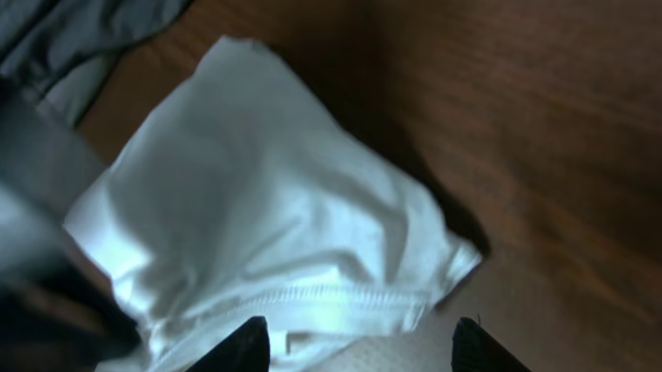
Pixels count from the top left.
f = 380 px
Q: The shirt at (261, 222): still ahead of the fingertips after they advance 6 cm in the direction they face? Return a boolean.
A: true
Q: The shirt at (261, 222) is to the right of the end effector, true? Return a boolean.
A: false
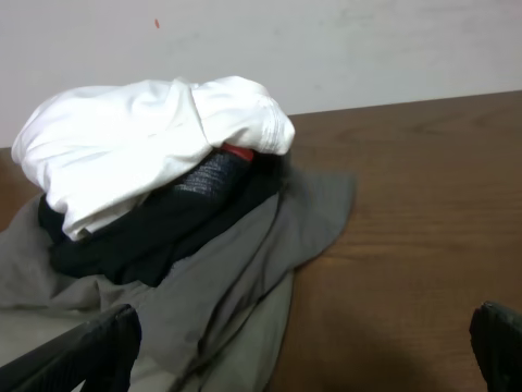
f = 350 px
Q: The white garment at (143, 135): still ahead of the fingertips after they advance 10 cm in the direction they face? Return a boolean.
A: true
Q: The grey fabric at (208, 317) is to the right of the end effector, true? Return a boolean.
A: false
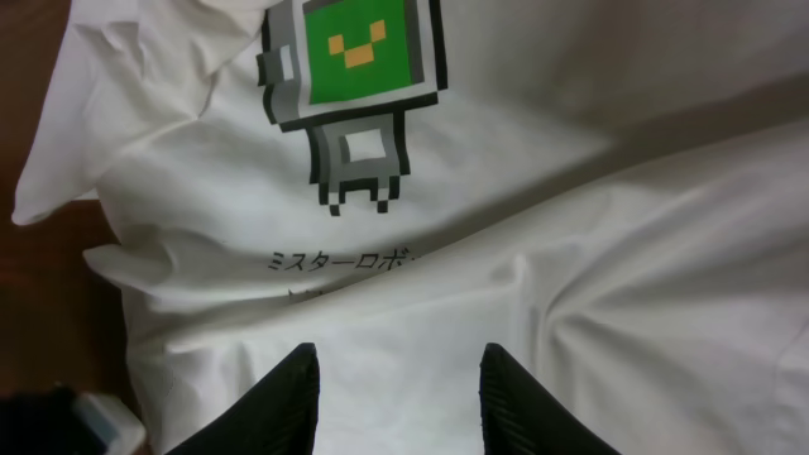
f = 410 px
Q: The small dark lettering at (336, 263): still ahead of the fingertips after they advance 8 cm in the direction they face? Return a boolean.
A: true
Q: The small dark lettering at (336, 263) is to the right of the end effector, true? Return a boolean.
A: false
